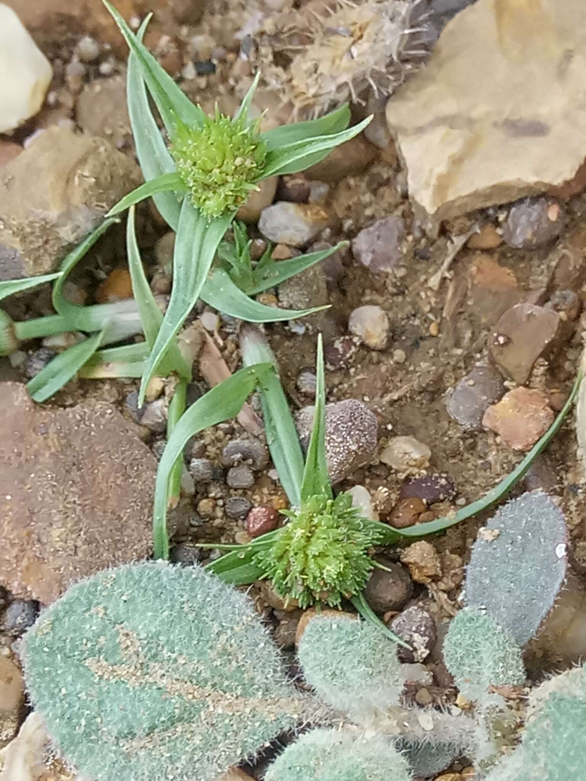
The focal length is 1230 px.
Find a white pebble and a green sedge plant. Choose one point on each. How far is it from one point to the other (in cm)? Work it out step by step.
White pebble: at (369, 326), depth ≈ 14.8 cm
Green sedge plant: at (206, 175), depth ≈ 13.2 cm
Gap in the image plane ≈ 2.4 cm
Depth gap = 14.8 - 13.2 = 1.6 cm
Straight-line distance = √(gap in the image plane² + depth gap²) = √(2.4² + 1.6²) = 2.9 cm
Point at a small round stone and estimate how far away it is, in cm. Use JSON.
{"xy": [415, 633], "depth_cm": 13.6}
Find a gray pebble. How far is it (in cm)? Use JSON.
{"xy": [343, 435], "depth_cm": 14.0}
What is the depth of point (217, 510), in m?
0.145
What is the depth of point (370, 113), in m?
0.152
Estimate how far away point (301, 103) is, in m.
0.149
